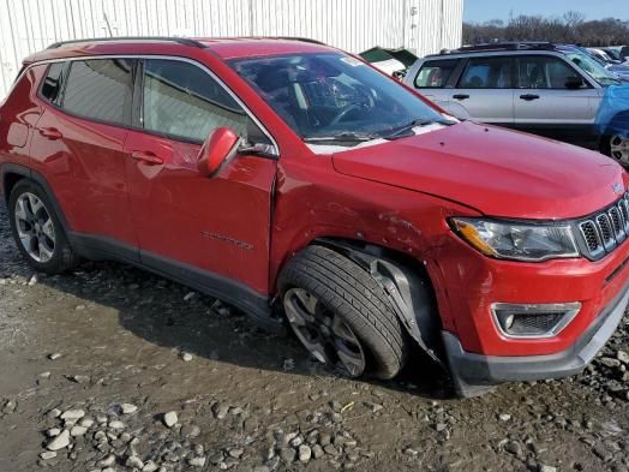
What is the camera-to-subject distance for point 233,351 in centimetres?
331

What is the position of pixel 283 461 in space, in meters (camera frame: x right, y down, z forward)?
(-0.13, 0.95, 2.44)

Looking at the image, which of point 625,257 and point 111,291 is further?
point 111,291

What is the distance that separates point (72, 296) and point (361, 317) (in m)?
2.54

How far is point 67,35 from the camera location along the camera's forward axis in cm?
1215

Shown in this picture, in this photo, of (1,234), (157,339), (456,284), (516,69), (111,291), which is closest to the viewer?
(456,284)

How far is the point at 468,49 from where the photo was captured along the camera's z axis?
887 cm

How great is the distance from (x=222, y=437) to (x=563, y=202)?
180 cm

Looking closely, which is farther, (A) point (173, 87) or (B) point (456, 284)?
(A) point (173, 87)

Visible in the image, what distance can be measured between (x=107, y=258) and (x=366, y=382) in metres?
2.07

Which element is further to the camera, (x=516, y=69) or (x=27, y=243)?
(x=516, y=69)

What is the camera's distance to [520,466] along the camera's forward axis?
7.80 feet

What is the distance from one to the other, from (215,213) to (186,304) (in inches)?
42.1

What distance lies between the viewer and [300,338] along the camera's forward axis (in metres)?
2.98

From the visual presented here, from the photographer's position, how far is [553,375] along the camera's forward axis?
246 cm

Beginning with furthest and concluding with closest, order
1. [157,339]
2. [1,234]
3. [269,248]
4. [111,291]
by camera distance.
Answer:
[1,234] > [111,291] > [157,339] > [269,248]

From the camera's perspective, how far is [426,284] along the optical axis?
252 cm

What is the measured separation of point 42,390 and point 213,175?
143cm

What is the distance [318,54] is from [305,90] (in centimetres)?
56

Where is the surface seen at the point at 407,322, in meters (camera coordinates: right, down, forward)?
(0.41, 0.38, 2.55)

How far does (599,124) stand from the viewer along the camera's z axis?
7.62m

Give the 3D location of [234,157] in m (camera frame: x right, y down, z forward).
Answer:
(-0.41, -0.40, 2.94)

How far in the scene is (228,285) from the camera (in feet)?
10.4
